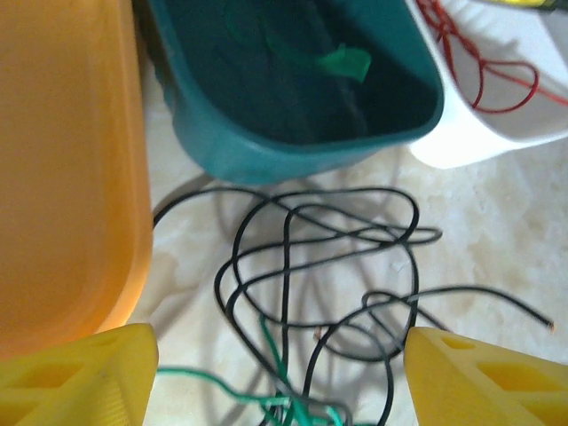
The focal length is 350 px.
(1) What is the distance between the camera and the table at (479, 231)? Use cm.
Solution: The camera is 28.1 cm from the table at (479, 231).
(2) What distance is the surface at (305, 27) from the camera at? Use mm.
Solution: Approximately 266 mm.
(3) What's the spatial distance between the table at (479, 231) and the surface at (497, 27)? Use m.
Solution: Best guess: 0.196 m.
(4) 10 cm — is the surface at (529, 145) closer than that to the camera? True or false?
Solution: false
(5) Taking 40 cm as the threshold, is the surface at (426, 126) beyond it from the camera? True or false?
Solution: false
